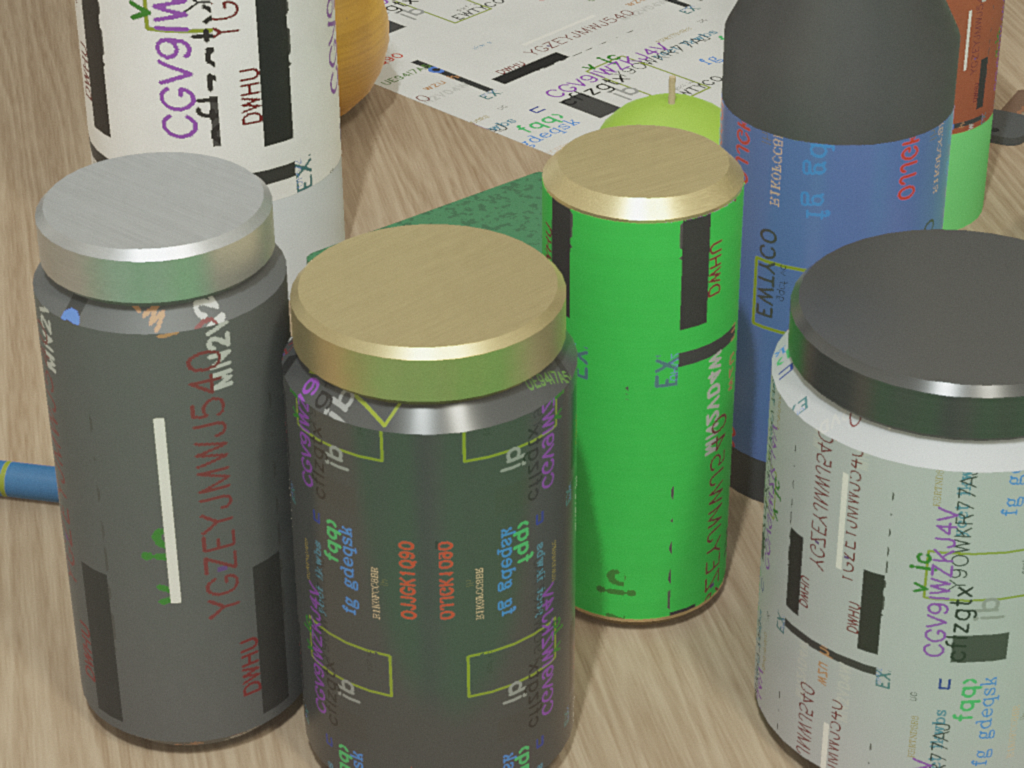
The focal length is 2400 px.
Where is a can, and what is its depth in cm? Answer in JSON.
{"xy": [649, 360], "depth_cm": 63.0}
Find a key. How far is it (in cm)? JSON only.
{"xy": [1009, 122], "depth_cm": 96.0}
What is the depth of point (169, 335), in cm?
56.5
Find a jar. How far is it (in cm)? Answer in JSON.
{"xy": [171, 441], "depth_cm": 57.9}
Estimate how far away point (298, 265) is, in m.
0.840
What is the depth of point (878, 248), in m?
0.609
